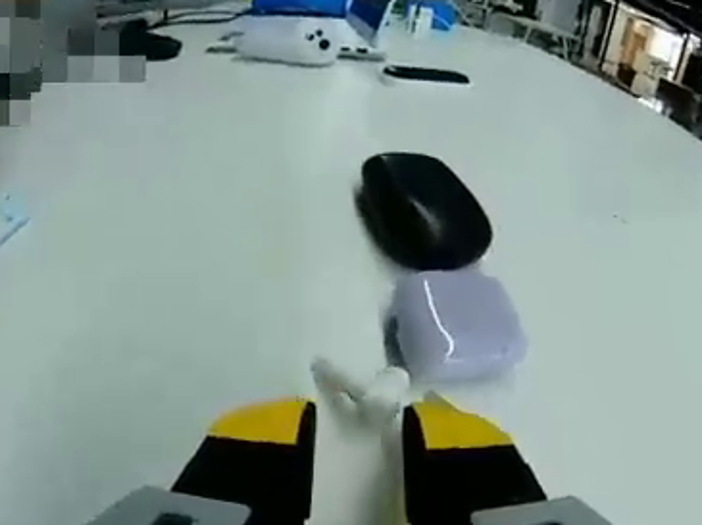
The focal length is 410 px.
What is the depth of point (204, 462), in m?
0.071
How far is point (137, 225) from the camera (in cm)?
18.9
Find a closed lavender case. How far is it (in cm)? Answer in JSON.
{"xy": [456, 318], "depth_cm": 14.1}
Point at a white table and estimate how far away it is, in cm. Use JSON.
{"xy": [150, 320], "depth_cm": 14.2}
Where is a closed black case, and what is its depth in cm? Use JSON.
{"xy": [424, 204], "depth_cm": 19.6}
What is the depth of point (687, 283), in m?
0.212
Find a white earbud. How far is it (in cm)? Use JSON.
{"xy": [374, 399], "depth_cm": 12.1}
